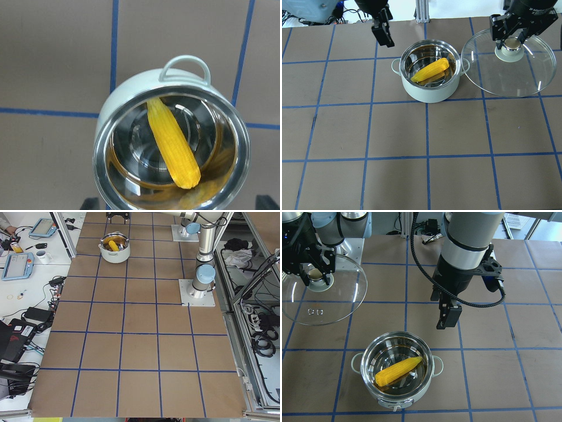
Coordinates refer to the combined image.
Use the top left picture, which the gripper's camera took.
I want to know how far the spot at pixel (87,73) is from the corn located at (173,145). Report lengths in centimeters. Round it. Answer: 20 centimetres.
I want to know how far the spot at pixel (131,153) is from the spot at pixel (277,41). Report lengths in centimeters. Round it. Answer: 34 centimetres.
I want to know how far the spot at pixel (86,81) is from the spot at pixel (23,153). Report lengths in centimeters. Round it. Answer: 19 centimetres.
